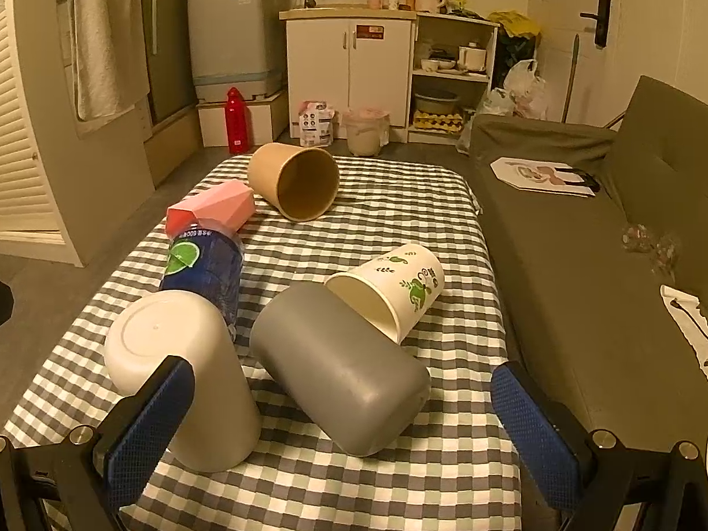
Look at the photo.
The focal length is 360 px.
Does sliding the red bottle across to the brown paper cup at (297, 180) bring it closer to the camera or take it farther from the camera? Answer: closer
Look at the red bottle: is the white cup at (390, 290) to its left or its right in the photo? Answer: right
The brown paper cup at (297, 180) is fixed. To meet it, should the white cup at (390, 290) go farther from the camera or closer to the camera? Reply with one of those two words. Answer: farther
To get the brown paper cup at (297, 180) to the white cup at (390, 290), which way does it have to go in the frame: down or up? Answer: down
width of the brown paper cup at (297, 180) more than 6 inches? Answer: no
